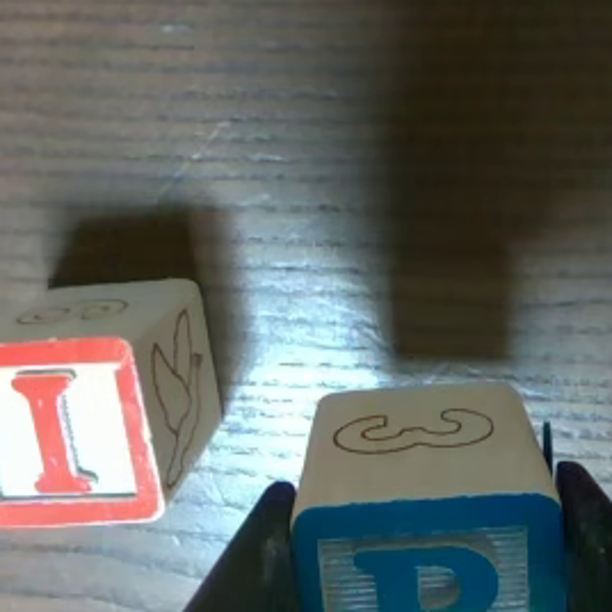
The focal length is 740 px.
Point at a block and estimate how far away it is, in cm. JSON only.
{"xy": [425, 514], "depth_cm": 7.9}
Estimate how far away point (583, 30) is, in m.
0.120
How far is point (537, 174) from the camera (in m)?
0.126
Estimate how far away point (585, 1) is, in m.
0.119
